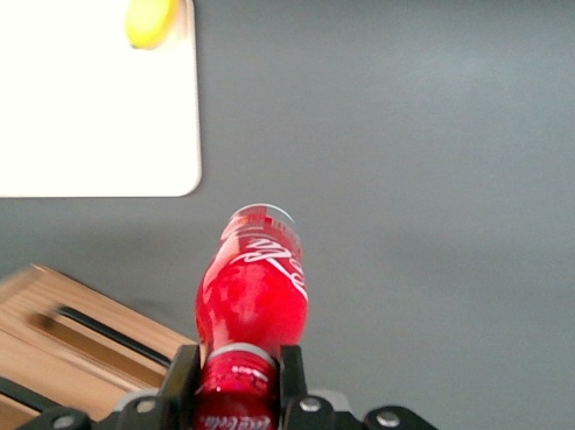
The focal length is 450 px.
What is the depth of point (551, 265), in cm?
61.3
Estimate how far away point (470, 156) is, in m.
0.583
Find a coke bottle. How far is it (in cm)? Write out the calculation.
Pixel: (251, 291)
Endpoints: (195, 316), (296, 344)
Apparent size = sqrt((296 - 195)**2 + (344 - 316)**2) = 105 px
True size ~ 4.0 cm
Depth = focal length * true size / apparent size = 450 * 4.0 / 105 = 17.1 cm
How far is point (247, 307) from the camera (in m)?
0.162
